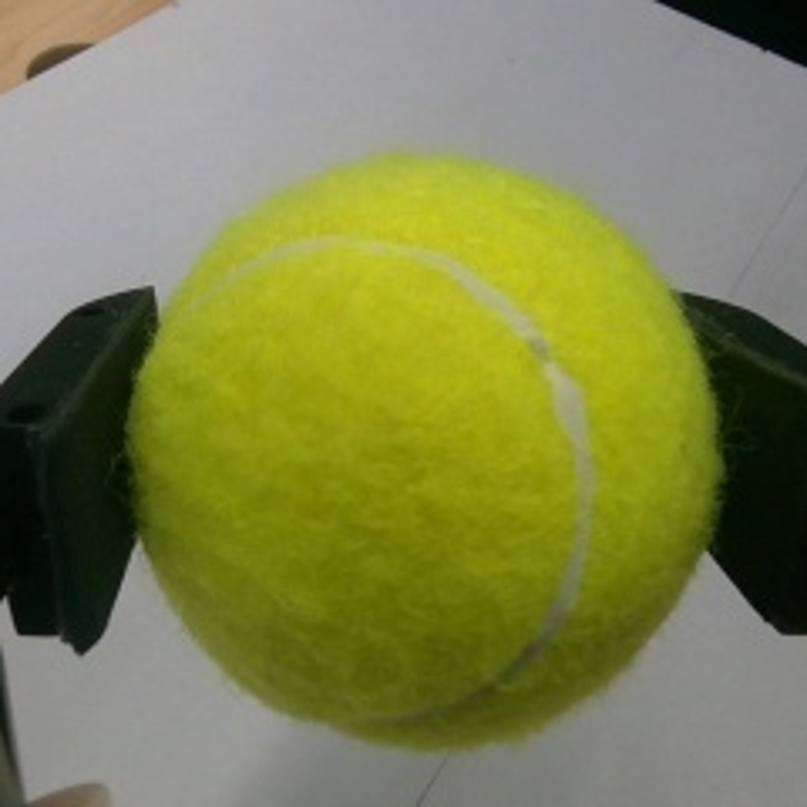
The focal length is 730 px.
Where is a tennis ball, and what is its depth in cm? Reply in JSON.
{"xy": [421, 418], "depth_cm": 7.1}
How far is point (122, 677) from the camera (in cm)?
19.3
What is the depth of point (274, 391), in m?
0.08
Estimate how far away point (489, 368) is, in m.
0.07
